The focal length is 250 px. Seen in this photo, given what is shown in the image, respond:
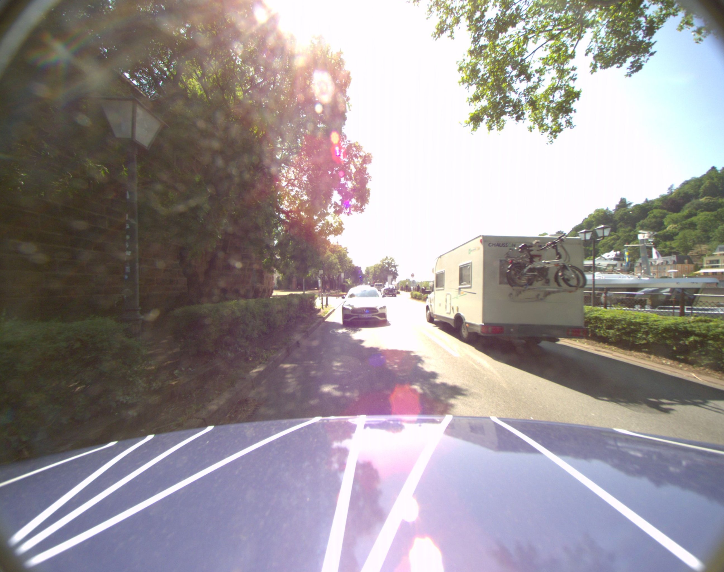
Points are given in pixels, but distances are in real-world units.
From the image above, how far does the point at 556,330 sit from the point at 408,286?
159ft

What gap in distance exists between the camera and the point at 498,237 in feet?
15.9

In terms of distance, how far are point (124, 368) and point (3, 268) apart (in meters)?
7.91

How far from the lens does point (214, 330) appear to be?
4104 mm

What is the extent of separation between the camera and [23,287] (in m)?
6.84

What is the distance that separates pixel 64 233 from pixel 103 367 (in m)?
9.10

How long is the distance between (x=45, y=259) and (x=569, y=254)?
13.2 metres

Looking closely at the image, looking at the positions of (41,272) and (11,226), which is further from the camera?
(41,272)

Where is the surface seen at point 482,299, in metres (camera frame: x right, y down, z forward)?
(2.51, 0.23, 5.34)

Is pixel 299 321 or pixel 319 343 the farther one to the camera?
pixel 299 321

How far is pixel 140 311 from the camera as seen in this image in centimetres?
913

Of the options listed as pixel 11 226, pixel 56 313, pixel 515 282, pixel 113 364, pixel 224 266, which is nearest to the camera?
pixel 113 364

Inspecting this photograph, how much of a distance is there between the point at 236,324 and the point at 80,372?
8.33 feet

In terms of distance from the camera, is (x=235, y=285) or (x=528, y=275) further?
(x=235, y=285)

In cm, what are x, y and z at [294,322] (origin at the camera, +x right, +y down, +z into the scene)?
(-247, 121, 913)

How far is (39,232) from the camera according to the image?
7.17 meters

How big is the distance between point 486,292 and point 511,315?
752mm

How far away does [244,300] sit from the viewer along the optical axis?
16685 millimetres

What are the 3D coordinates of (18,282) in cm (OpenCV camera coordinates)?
(-913, -17, 673)

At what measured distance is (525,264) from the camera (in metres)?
4.63

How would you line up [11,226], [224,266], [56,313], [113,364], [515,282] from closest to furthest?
[113,364], [515,282], [11,226], [56,313], [224,266]

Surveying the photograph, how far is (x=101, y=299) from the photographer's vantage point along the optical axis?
8.92 meters

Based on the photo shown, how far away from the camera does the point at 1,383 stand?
1731 mm
